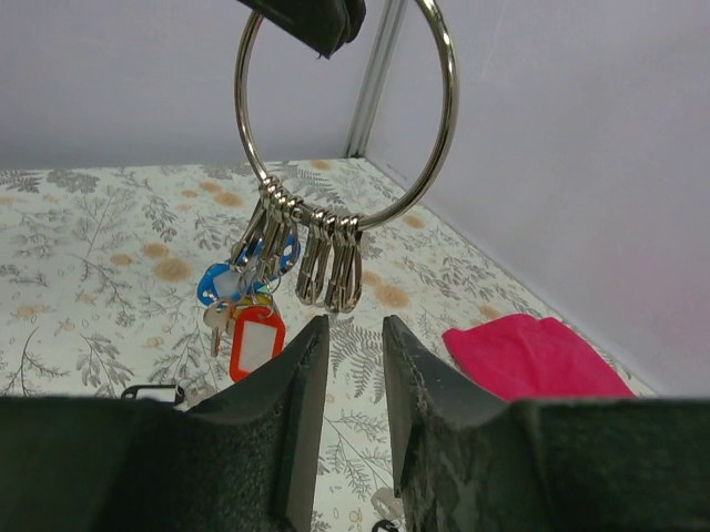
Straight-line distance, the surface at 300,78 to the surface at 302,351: 77.5 cm.
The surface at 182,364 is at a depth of 39.3 cm.
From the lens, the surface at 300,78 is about 78.3 cm away.
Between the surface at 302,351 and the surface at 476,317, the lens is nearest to the surface at 302,351.
